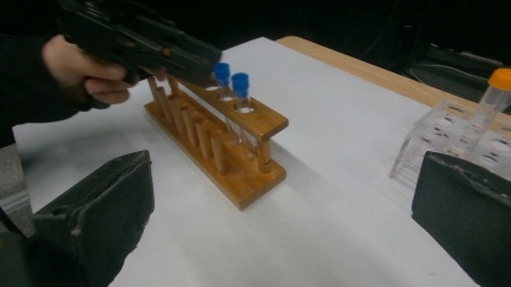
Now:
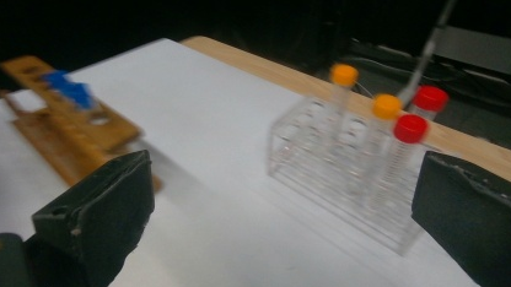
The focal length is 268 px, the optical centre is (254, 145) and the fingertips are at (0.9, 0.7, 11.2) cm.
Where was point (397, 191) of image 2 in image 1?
out of view
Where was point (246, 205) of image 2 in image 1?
[371, 203]
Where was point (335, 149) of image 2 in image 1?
[487, 155]
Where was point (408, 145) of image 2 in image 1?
out of view
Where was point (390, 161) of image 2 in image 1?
out of view
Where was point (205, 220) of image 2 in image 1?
[332, 213]
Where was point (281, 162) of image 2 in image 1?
[403, 165]
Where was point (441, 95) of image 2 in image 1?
out of view
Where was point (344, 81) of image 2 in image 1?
[508, 85]
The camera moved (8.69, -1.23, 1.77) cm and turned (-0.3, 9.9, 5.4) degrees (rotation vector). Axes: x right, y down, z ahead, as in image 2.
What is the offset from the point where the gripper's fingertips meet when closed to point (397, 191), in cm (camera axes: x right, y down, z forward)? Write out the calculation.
In image 1: out of view, so can't triangulate
Depth by eye ≈ 20.8 cm
Right of the camera = (x − centre x) × depth ÷ focal length = (397 − 254) × 20.8 ÷ 268 = 11.1 cm
Down from the camera = (y − centre y) × depth ÷ focal length = (191 − 145) × 20.8 ÷ 268 = 3.6 cm
From the fingertips = (right, down, depth) − fingertips = (11.1, 3.6, 20.8) − (0.9, 0.7, 11.2) = (10.2, 2.9, 9.6) cm
Would closing now pinch that exact spot? no
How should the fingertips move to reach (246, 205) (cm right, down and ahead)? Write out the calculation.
In image 1: (371, 203)
Lens distortion: small
Corrected for the turn = (371, 203) rotated by (0.3, -9.9, -5.4) degrees = (324, 190)
Parallax in x = 324 − 246 = 78 px
Pixels from centre = 324 − 254 = 70 px
Depth = (focal length × move right − pixels from centre × move ahead) ÷ parallax = (268 × 8.69 − 70 × 1.77) ÷ 78 = (2328.92 − 123.9) ÷ 78 = 2205.02 ÷ 78 = 28.3 cm
Right of the camera = (x − centre x) × depth ÷ focal length = (246 − 254) × 28.3 ÷ 268 = -0.8 cm
Down from the camera = (y − centre y) × depth ÷ focal length = (205 − 145) × 28.3 ÷ 268 = 6.3 cm
From the fingertips = (right, down, depth) − fingertips = (-0.8, 6.3, 28.3) − (0.9, 0.7, 11.2) = (-1.7, 5.6, 17.1) cm
Would closing now pinch that exact spot? no
